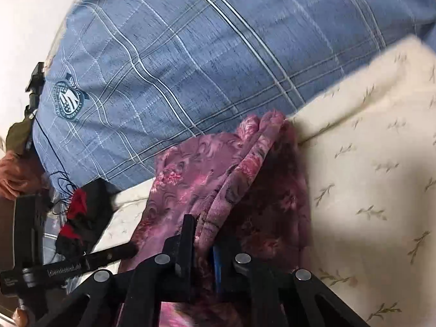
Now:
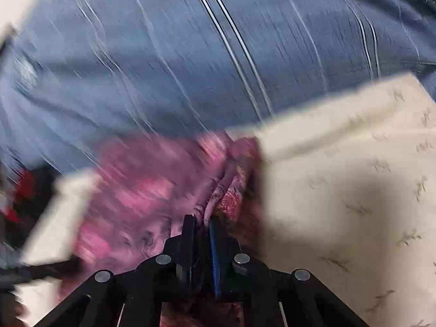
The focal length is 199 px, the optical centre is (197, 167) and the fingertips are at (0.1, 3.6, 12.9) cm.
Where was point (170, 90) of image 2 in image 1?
[209, 93]
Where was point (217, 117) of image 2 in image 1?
[255, 110]
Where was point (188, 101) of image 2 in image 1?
[227, 100]
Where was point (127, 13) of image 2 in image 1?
[153, 31]
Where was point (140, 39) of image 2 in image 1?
[171, 52]
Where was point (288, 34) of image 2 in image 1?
[296, 25]
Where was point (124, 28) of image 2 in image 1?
[155, 44]
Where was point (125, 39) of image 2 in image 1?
[158, 53]
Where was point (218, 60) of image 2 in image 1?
[244, 59]
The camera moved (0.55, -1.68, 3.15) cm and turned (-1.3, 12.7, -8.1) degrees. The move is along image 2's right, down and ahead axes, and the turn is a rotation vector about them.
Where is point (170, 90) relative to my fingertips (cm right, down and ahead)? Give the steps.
In image 1: (209, 93)
Lens distortion: small
With the camera's turn undone = (209, 93) rotated by (1.3, -12.7, 8.1) degrees = (176, 87)
Parallax in x = 176 − 170 = 6 px, too small to triangulate
Depth ≈ 23.9 cm
Right of the camera ≈ -3.4 cm
Down from the camera ≈ -9.8 cm
From the fingertips = (right, down, depth) − fingertips = (-3.4, -9.8, 23.9) − (0.1, 3.6, 12.9) = (-3.5, -13.4, 11.0) cm
Between the fingers? no
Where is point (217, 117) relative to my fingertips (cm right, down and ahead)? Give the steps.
In image 1: (255, 110)
Lens distortion: small
With the camera's turn undone = (255, 110) rotated by (1.3, -12.7, 8.1) degrees = (217, 113)
Parallax in y = 113 − 117 = -4 px, too small to triangulate
Depth ≈ 24.4 cm
Right of the camera ≈ 2.5 cm
Down from the camera ≈ -6.3 cm
From the fingertips = (right, down, depth) − fingertips = (2.5, -6.3, 24.4) − (0.1, 3.6, 12.9) = (2.4, -9.9, 11.5) cm
Between the fingers? no
